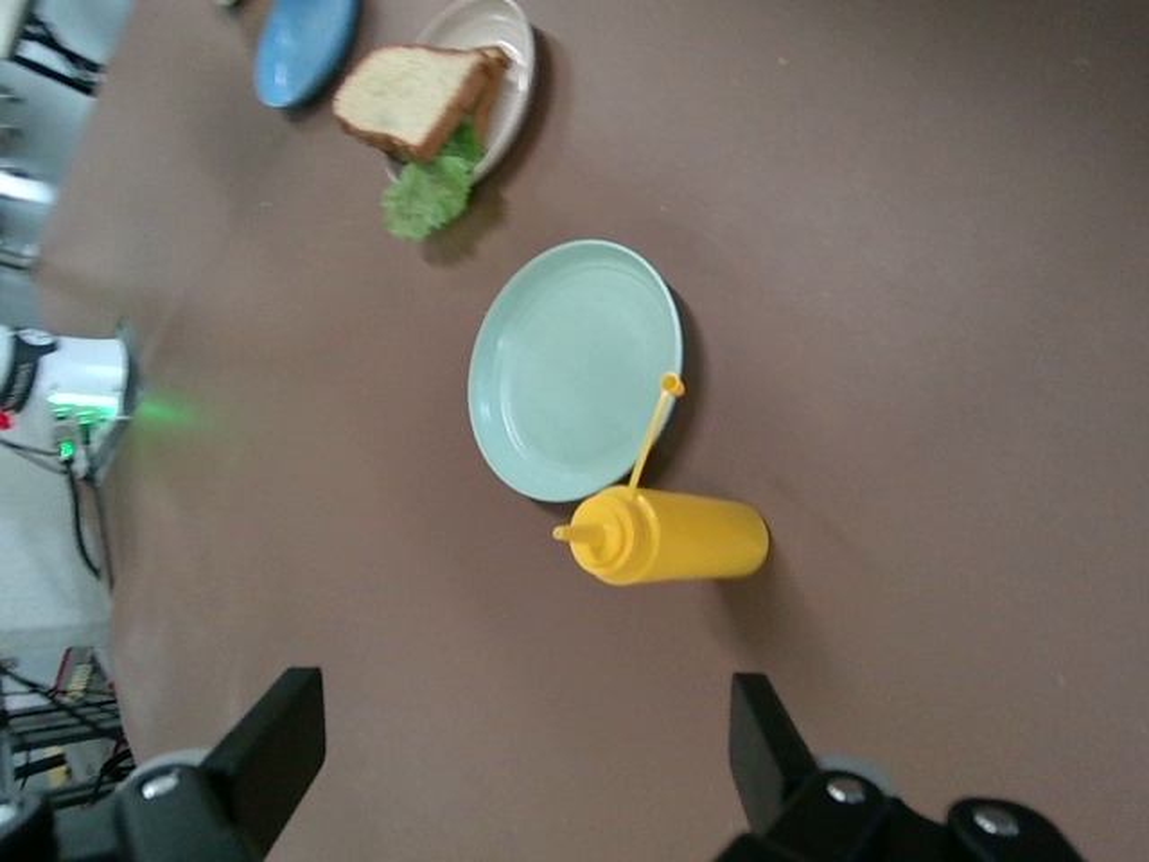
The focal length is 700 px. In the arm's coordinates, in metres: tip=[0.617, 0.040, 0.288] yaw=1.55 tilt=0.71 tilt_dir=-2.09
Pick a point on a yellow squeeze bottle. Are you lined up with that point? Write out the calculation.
Yellow squeeze bottle: at (632, 534)
Going straight down, the gripper lands at: (863, 618)
Gap right in the image: about -0.059 m
Gap up in the image: about 0.044 m
Image right, in the arm's axes = (cos(yaw), sin(yaw)) = (cos(1.55), sin(1.55)) = (0.021, 1.000)
Image up, in the arm's axes = (-sin(yaw), cos(yaw)) = (-1.000, 0.021)
Move = gap right * image right + gap up * image up = -0.059 * (0.021, 1.000) + 0.044 * (-1.000, 0.021) = (-0.045, -0.058) m
New position = tip + move = (0.617, 0.040) + (-0.045, -0.058) = (0.572, -0.018) m
Distance to move = sqrt((-0.045)^2 + (-0.058)^2) = 0.073 m
Lined up (within 0.02 m)? 0.073 >= 0.02, so no
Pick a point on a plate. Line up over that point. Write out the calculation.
Plate: at (580, 336)
Going straight down, the gripper lands at: (863, 618)
Gap right in the image: about -0.190 m
Gap up in the image: about 0.206 m
Image right, in the arm's axes = (cos(yaw), sin(yaw)) = (cos(1.55), sin(1.55)) = (0.021, 1.000)
Image up, in the arm's axes = (-sin(yaw), cos(yaw)) = (-1.000, 0.021)
Move = gap right * image right + gap up * image up = -0.190 * (0.021, 1.000) + 0.206 * (-1.000, 0.021) = (-0.210, -0.186) m
New position = tip + move = (0.617, 0.040) + (-0.210, -0.186) = (0.407, -0.146) m
Distance to move = sqrt((-0.210)^2 + (-0.186)^2) = 0.281 m
Lined up already (within 0.02 m)? 0.281 >= 0.02, so no
